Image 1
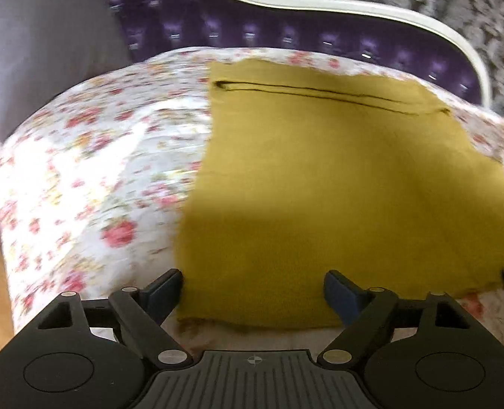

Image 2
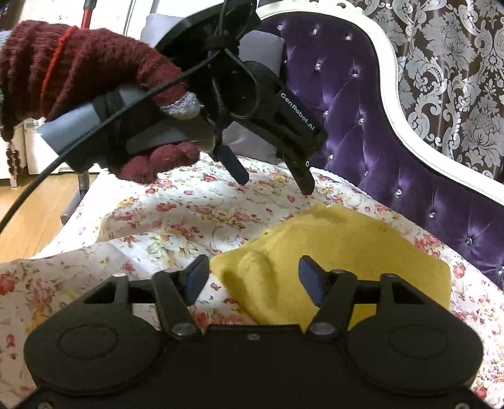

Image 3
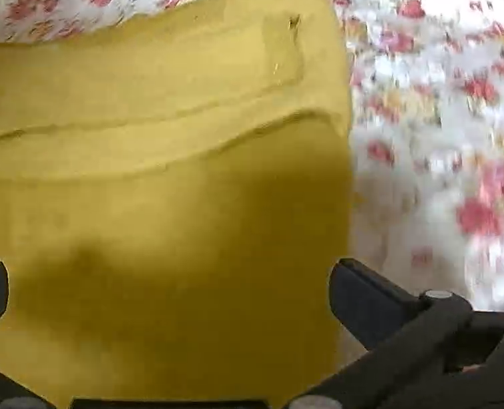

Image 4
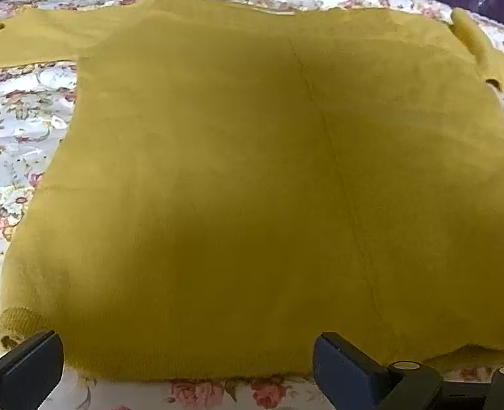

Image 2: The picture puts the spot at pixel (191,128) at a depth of 15.1 centimeters.
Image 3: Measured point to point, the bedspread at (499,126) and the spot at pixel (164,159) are 17.4 centimeters apart.
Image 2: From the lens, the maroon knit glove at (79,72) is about 8.8 centimeters away.
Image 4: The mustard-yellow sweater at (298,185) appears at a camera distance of 31.9 centimeters.
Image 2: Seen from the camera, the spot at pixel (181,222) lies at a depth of 24.3 centimeters.
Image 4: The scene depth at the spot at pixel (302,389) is 21.3 centimeters.
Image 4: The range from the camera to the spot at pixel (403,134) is 37.5 centimeters.
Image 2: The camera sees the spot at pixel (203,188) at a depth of 33.3 centimeters.
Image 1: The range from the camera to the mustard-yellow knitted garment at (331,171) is 23.9 centimeters.
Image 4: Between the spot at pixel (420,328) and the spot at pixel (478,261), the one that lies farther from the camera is the spot at pixel (478,261).
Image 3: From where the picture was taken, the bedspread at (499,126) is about 23.9 centimeters away.
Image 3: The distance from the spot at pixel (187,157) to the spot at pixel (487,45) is 22.2 centimeters.
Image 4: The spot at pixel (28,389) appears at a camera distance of 10.4 centimeters.
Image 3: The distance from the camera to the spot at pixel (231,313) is 16.5 centimeters.
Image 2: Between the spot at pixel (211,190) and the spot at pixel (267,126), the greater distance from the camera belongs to the spot at pixel (211,190).
